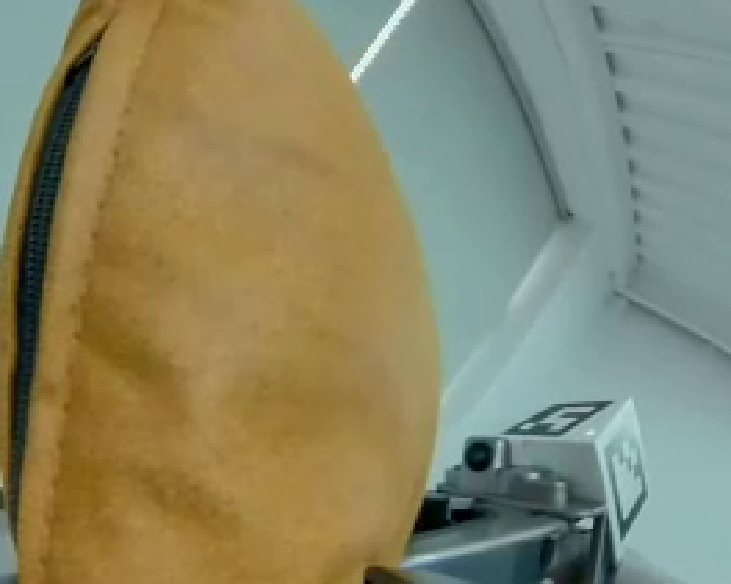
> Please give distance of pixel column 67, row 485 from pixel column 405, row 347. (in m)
0.08 m
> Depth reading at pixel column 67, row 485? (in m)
0.05 m
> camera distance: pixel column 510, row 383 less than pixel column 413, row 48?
no
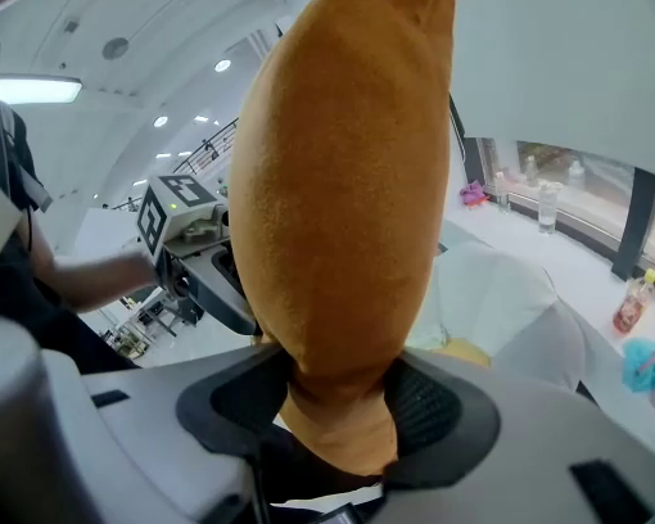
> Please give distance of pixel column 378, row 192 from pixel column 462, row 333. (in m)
0.86 m
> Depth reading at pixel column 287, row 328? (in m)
0.09 m
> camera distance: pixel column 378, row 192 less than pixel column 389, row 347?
yes
